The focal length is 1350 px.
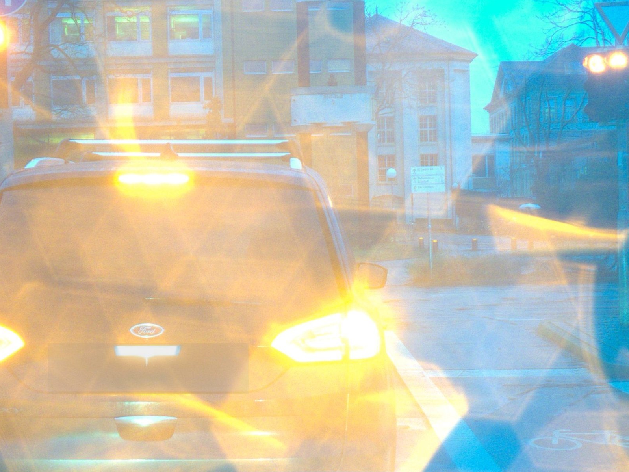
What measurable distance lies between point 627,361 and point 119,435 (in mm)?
8486

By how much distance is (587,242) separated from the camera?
12.6 metres

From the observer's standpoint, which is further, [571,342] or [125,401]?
[571,342]

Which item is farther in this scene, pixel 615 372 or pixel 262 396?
pixel 615 372

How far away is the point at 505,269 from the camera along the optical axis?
12.7m

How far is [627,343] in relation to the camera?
1241cm

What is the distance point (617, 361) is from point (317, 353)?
26.7ft

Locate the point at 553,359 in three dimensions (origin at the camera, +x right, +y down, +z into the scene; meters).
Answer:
(2.22, 1.14, 12.54)

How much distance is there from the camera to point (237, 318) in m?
4.78

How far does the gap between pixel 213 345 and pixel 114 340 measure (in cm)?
35

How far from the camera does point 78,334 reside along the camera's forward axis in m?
4.70

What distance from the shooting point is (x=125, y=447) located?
15.3ft

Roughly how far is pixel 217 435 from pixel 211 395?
140 mm

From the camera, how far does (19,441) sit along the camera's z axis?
465 centimetres

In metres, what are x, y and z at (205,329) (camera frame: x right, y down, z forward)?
(-0.38, 0.33, 4.76)

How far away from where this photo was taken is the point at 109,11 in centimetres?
1274

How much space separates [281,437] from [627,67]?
859cm

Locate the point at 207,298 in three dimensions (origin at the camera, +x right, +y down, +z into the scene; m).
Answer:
(-0.37, 0.22, 4.70)

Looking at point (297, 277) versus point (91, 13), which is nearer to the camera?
point (297, 277)

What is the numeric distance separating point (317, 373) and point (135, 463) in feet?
2.33

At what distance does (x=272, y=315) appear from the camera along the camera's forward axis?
4695 millimetres
